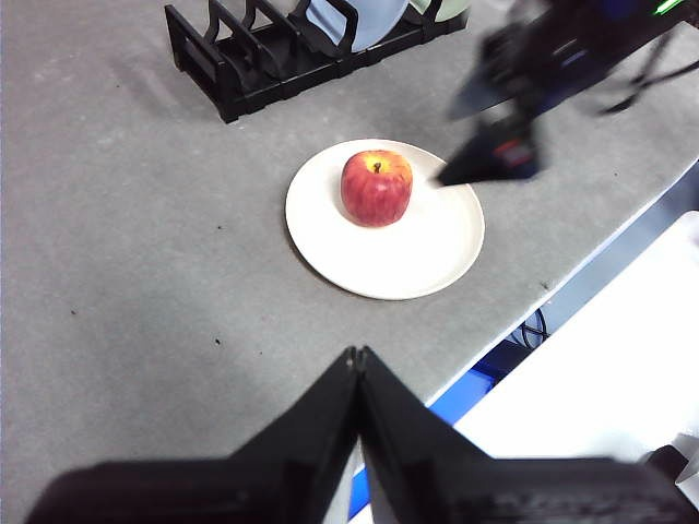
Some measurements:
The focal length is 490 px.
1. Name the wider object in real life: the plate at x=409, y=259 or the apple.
The plate
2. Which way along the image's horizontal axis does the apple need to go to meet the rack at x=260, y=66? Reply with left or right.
Left
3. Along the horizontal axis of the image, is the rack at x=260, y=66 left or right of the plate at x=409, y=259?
Left
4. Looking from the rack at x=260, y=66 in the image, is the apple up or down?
Down
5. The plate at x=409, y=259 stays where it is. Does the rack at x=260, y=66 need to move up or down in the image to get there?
Down
